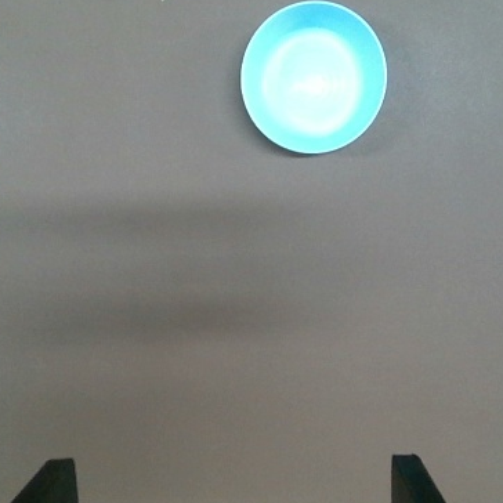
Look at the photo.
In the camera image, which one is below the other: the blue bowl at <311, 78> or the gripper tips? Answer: The gripper tips
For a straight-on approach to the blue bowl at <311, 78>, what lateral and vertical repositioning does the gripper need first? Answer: Right: 5.1 cm / up: 19.6 cm
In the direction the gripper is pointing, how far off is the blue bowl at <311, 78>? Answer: 34.0 cm
